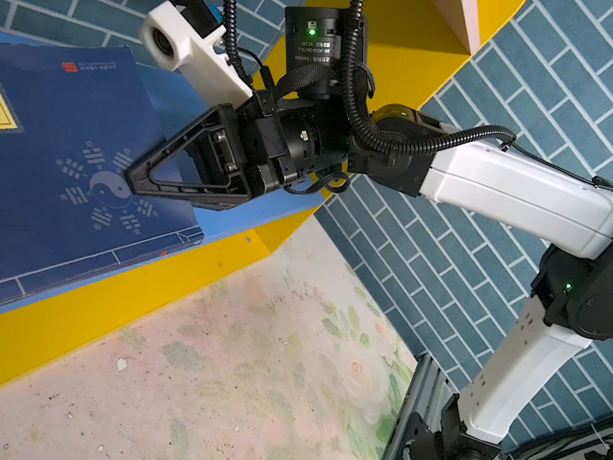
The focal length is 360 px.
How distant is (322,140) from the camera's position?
0.982 feet

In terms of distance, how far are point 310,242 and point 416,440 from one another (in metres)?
0.394

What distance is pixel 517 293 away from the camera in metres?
0.722

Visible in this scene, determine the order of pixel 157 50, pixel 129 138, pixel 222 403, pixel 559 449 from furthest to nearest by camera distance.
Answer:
pixel 559 449 → pixel 222 403 → pixel 157 50 → pixel 129 138

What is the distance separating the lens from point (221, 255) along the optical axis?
53.5 cm

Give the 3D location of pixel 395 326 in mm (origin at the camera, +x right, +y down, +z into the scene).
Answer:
(218, 223, 861)

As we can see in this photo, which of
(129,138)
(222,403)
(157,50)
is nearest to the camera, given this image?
(129,138)

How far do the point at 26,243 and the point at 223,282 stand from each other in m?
0.330

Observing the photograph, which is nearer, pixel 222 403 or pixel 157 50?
pixel 157 50

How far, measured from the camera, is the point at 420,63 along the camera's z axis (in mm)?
463

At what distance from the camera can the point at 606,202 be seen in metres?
0.291

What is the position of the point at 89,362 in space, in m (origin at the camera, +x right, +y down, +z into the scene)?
(-0.201, 0.116, 0.342)

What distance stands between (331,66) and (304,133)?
53 millimetres

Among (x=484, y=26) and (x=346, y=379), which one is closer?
(x=484, y=26)

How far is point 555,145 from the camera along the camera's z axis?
25.76 inches

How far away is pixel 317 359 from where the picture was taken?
0.556 metres

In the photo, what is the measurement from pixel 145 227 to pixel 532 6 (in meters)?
0.729

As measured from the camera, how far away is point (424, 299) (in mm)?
818

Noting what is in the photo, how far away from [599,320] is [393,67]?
13.84 inches

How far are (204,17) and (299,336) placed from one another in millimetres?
414

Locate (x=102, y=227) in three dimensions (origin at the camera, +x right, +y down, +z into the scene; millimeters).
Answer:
(-120, 0, 225)

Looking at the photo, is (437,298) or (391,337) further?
(437,298)

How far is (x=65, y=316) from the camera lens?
1.118ft
